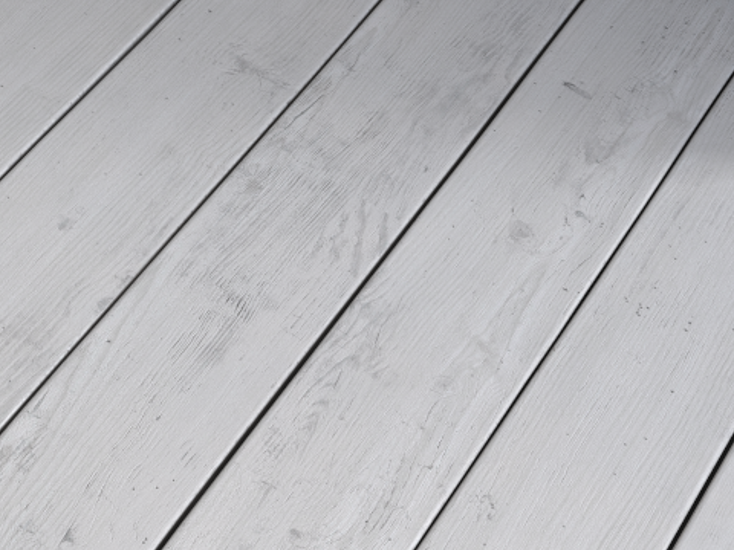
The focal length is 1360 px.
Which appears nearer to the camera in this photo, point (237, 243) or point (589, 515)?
point (589, 515)

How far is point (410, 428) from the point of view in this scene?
1178 mm

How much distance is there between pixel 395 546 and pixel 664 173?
44 cm

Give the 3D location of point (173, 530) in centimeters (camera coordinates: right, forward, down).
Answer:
(-16, 116, 21)

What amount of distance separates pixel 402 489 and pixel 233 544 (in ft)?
0.48

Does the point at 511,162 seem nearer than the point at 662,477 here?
No

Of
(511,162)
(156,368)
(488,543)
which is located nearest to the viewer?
(488,543)

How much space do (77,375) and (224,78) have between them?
34 cm

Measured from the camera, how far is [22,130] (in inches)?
52.0

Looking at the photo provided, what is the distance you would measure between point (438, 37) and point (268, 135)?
0.68ft

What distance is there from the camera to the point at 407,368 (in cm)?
120

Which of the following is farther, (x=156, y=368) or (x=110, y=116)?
(x=110, y=116)

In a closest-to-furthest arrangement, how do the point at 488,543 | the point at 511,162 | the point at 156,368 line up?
the point at 488,543, the point at 156,368, the point at 511,162

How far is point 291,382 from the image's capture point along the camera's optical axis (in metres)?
1.20

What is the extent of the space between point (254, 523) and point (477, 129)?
44cm

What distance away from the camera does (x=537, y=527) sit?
1.14m

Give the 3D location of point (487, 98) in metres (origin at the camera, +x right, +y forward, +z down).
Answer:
(0.12, 1.33, -0.18)

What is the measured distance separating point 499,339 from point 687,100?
0.33 meters

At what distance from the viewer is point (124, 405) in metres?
1.19

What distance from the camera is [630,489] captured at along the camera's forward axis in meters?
1.15

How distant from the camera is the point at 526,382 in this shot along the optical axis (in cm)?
121

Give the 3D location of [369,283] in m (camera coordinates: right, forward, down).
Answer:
(0.00, 1.24, 0.01)

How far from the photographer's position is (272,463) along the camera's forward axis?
3.82ft
